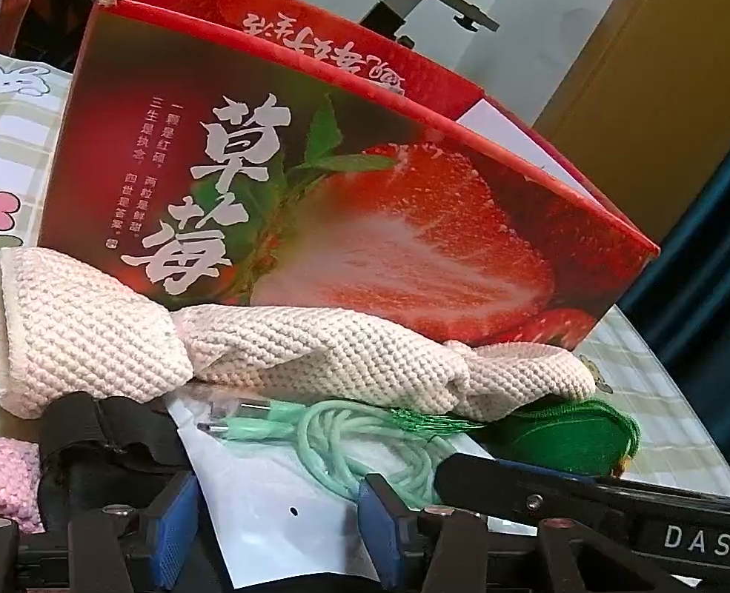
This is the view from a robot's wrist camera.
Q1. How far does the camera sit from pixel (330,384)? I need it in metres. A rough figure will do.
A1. 0.20 m

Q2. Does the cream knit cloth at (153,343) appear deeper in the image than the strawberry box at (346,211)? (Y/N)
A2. N

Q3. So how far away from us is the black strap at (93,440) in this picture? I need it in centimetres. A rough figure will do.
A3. 13 cm

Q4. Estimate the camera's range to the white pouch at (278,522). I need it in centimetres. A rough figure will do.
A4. 14 cm

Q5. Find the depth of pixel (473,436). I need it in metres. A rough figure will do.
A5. 0.27 m

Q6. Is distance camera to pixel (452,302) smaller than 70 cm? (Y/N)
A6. Y

